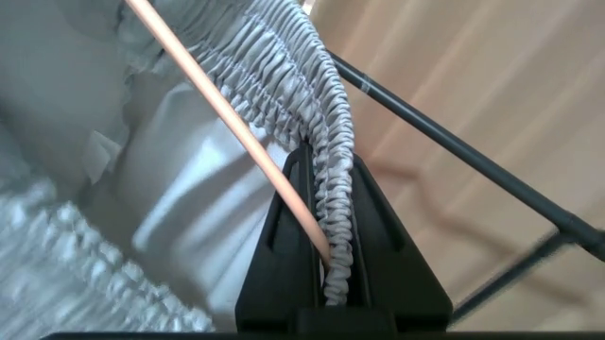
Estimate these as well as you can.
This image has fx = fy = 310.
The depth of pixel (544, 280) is 26.4 inches.
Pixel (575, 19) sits 18.9 inches from the camera.
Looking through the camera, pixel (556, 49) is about 19.8 inches away.
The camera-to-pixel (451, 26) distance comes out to 20.9 inches.
